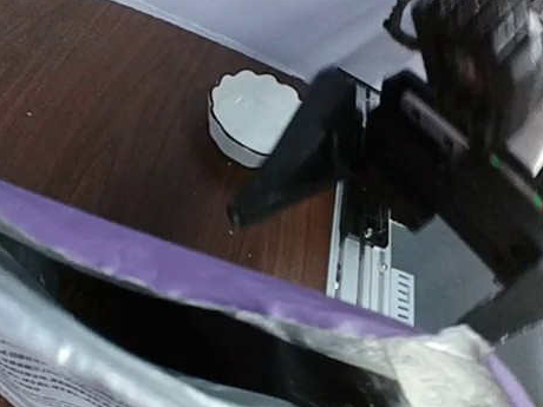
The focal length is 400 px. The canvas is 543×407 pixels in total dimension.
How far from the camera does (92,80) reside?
443mm

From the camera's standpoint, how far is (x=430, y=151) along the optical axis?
163 mm

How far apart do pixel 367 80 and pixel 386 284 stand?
0.36 meters

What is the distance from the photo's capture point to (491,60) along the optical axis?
0.262ft

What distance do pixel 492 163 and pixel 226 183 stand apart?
1.128ft

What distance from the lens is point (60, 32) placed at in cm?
45.8

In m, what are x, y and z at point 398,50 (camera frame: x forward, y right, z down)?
(0.596, 0.203, -0.254)

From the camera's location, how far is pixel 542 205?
12.7 centimetres

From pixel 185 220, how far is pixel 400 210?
26.9cm

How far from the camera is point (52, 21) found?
461 mm

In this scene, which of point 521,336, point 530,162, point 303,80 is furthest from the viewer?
point 303,80

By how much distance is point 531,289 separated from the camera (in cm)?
11.4

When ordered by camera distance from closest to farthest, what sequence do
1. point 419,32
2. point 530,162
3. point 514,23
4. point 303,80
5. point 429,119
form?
point 514,23, point 419,32, point 530,162, point 429,119, point 303,80

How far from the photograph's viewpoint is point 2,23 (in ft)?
1.40

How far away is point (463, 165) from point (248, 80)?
1.289 feet

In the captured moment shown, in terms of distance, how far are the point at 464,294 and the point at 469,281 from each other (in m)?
0.03

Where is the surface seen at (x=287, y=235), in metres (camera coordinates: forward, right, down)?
(0.453, 0.018, 0.036)

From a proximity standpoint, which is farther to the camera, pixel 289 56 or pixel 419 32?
pixel 289 56

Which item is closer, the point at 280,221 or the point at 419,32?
the point at 419,32

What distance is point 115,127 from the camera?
1.400 ft

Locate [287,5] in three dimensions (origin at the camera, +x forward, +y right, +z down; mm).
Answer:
(567, 20, -308)

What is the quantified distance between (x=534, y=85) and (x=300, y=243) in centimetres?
38.6
